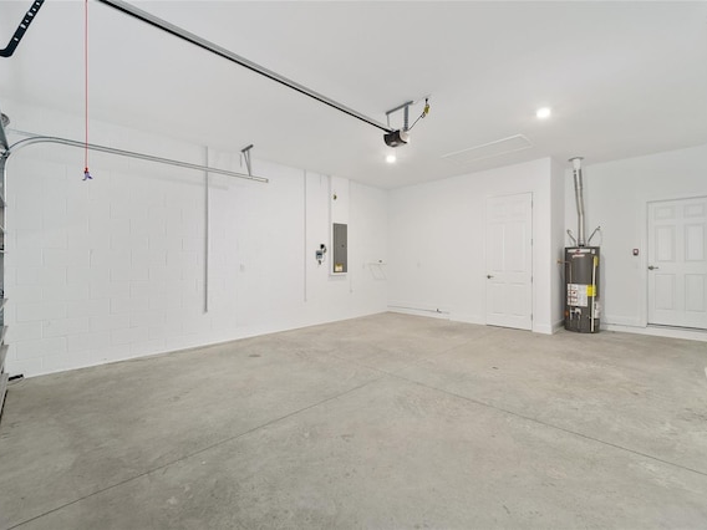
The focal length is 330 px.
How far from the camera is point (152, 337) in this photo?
4438mm

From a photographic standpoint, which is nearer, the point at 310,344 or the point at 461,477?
the point at 461,477

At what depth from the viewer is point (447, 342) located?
478 cm

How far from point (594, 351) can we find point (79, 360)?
249 inches

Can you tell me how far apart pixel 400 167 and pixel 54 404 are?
543cm

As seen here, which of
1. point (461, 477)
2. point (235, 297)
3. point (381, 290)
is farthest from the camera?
point (381, 290)

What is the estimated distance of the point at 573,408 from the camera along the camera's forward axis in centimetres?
259

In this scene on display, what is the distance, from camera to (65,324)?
12.6ft

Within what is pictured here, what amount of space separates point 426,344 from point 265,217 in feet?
10.9

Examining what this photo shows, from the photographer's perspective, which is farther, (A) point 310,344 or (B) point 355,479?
(A) point 310,344

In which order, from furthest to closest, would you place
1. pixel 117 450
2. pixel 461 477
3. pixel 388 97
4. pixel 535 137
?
1. pixel 535 137
2. pixel 388 97
3. pixel 117 450
4. pixel 461 477

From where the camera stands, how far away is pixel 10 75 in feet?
10.2

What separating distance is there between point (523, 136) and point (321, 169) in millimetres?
3415

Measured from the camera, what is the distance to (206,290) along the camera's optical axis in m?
4.90

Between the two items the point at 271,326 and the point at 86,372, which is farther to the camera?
the point at 271,326

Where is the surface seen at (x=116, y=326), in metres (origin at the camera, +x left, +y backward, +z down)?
(2.89, -4.16, 0.75)

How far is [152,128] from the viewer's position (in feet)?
14.0

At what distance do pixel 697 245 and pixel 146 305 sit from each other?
7863 mm

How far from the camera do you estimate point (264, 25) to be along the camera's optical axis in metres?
2.40

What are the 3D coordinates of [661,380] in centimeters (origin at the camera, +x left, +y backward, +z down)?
(-307, -314, 115)

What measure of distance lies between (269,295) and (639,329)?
6118 millimetres

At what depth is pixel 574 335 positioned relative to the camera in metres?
5.10

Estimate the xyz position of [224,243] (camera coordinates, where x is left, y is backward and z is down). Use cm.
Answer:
(195, -512, -33)
